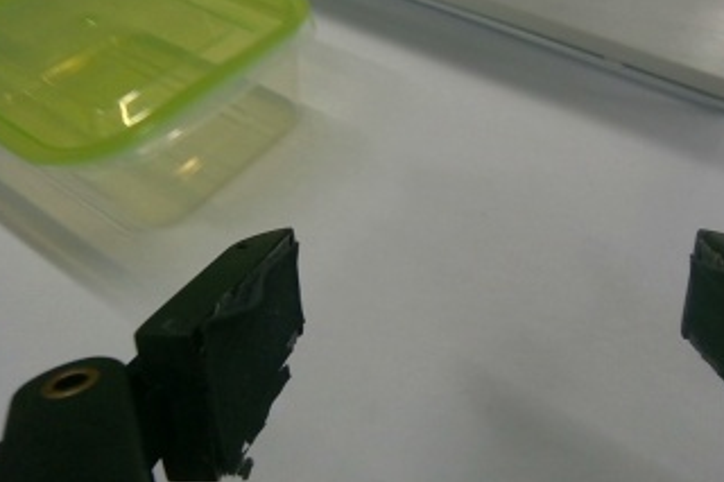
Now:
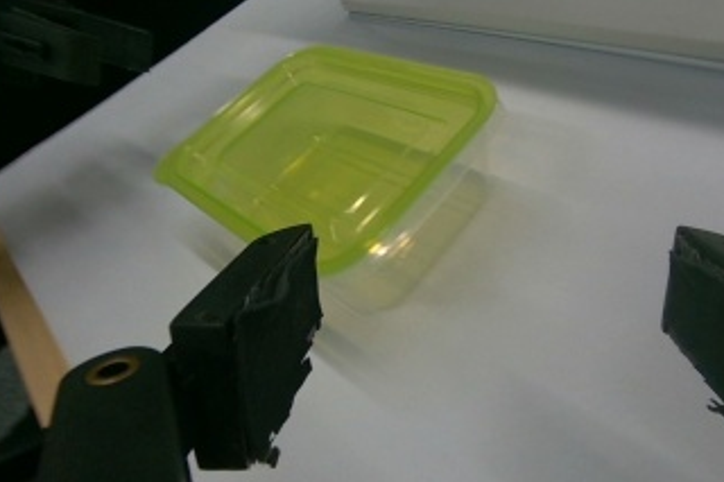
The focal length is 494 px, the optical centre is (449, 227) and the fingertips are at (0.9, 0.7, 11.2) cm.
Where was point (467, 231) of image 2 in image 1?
[266, 155]
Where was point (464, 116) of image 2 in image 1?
[269, 26]
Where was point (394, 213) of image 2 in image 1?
[165, 112]
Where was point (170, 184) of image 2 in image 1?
out of view
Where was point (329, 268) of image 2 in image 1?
[68, 157]
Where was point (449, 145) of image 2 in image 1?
[243, 47]
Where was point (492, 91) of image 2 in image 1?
[304, 6]
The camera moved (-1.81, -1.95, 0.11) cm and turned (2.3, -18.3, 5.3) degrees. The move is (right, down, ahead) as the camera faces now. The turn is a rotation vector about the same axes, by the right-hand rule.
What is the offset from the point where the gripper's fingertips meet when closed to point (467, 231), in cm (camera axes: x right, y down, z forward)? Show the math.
In image 1: (266, 155)
Lens distortion: small
With the camera's turn undone = (266, 155) rotated by (-2.3, 18.3, -5.3) degrees = (427, 188)
Shift in y = 188 − 231 = -43 px
Pixels from centre = 188 − 227 = -39 px
Depth = (focal length × move down − pixels from centre × move ahead) ÷ shift = (494 × (-1.95) − (-39) × 0.11) ÷ (-43) = (-963.3 − (-4.29)) ÷ (-43) = -959.01 ÷ (-43) = 22.3 cm
Right of the camera = (x − centre x) × depth ÷ focal length = (467 − 449) × 22.3 ÷ 494 = 0.8 cm
Down from the camera = (y − centre y) × depth ÷ focal length = (231 − 227) × 22.3 ÷ 494 = 0.2 cm
Offset = (right, down, depth) − fingertips = (0.8, 0.2, 22.3) − (0.9, 0.7, 11.2) = (-0.1, -0.5, 11.1) cm
If I closed now, would that point be between the fingertips? no
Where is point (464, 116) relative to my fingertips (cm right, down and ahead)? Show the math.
In image 1: (269, 26)
Lens distortion: small
With the camera's turn undone = (269, 26) rotated by (-2.3, 18.3, -5.3) degrees = (420, 70)
Shift in y = 70 − 116 = -46 px
Pixels from centre = 70 − 227 = -157 px
Depth = (focal length × move down − pixels from centre × move ahead) ÷ shift = (494 × (-1.95) − (-157) × 0.11) ÷ (-46) = (-963.3 − (-17.27)) ÷ (-46) = -946.03 ÷ (-46) = 20.6 cm
Right of the camera = (x − centre x) × depth ÷ focal length = (464 − 449) × 20.6 ÷ 494 = 0.6 cm
Down from the camera = (y − centre y) × depth ÷ focal length = (116 − 227) × 20.6 ÷ 494 = -4.6 cm
Offset = (right, down, depth) − fingertips = (0.6, -4.6, 20.6) − (0.9, 0.7, 11.2) = (-0.3, -5.3, 9.4) cm
If I closed now, would that point be between the fingertips? no
